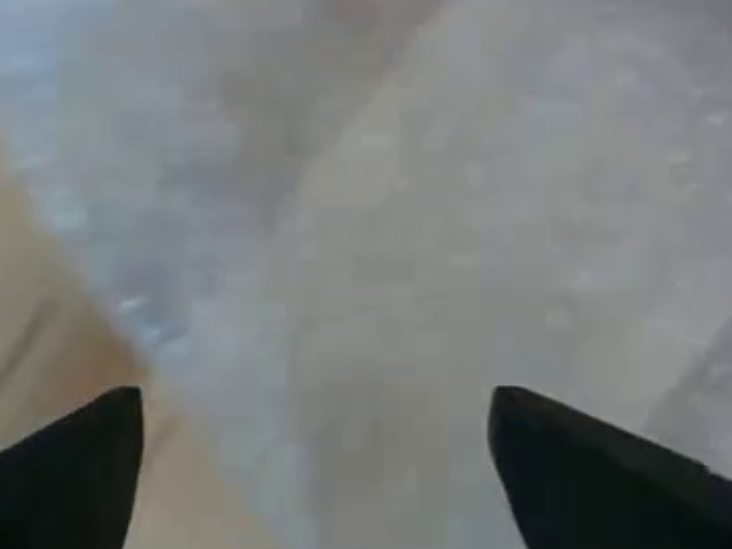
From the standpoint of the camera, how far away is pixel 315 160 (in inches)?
5.47

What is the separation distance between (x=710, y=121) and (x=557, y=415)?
91mm

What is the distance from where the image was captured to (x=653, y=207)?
0.154 m

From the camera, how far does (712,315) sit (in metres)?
0.158

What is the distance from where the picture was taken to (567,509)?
0.088m

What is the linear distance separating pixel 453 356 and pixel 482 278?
0.058ft

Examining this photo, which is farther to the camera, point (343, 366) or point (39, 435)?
point (343, 366)

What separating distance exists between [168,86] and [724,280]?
0.417 ft

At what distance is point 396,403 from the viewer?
14.4cm

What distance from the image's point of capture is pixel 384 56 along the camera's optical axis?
141mm

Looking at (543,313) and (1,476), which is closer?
(1,476)

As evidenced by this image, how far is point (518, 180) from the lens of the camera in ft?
0.485

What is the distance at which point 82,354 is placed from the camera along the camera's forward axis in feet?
0.428

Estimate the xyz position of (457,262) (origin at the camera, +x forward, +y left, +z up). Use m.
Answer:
(0.146, -0.019, 0.002)

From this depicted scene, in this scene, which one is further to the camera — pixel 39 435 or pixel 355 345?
pixel 355 345

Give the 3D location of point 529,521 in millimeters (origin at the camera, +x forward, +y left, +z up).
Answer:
(98, -23, -35)

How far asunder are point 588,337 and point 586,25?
66 mm

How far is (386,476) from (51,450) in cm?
8.6

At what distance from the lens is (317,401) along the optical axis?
141 mm

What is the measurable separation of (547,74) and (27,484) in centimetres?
12.9

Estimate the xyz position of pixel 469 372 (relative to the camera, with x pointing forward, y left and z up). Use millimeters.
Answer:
(147, -22, -21)
